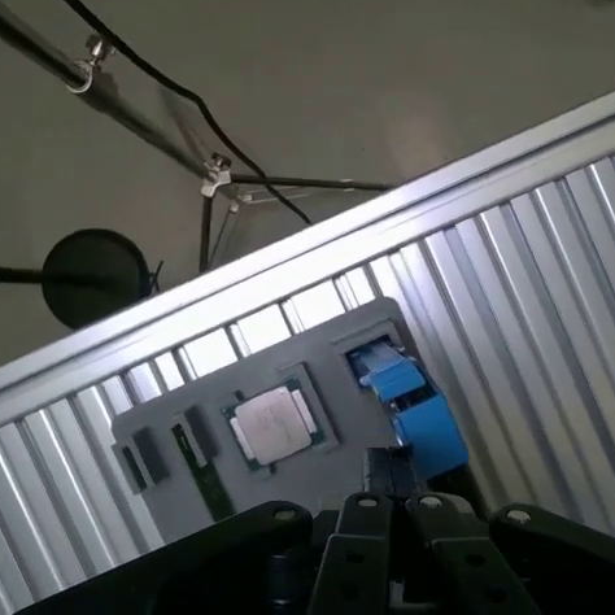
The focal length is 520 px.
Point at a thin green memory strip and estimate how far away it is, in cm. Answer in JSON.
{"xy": [212, 491], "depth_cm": 32.7}
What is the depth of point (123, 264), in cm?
110.2
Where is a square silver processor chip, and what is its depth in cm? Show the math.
Pixel: (273, 423)
Edges: (239, 440), (307, 410)
Size in pixels = √((307 - 239)² + (440 - 410)²) = 74 px
True size ≈ 4.8 cm
Depth = focal length · true size / size in pixels = 520 · 4.8 / 74 = 33.7 cm
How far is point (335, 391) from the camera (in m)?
0.33
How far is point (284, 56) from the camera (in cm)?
114.9
